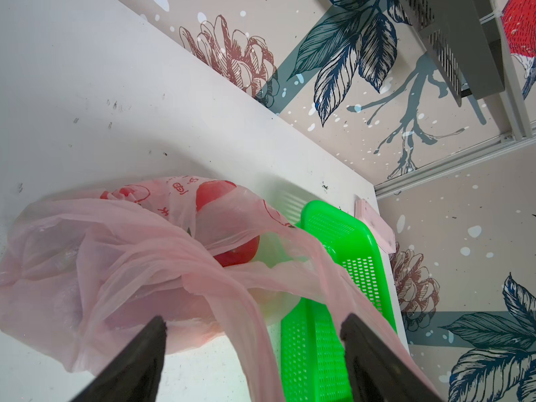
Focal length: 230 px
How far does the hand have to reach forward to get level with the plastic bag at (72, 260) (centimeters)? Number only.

11.8

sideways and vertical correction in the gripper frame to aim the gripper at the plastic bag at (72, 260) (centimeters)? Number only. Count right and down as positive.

-18.1, 6.9

